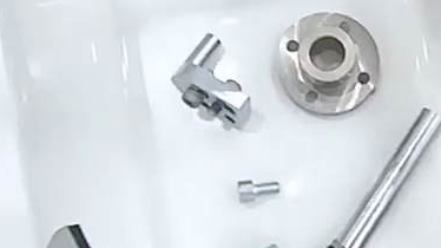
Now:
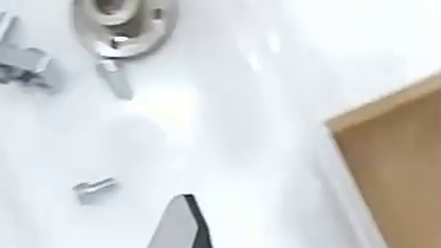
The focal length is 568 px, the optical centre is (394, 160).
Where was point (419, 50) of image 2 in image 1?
out of view
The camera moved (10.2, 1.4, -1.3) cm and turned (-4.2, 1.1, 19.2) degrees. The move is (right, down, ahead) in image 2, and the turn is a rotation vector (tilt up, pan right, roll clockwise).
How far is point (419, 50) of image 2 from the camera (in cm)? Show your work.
In image 1: out of view, so can't triangulate
Estimated depth ≈ 34.2 cm
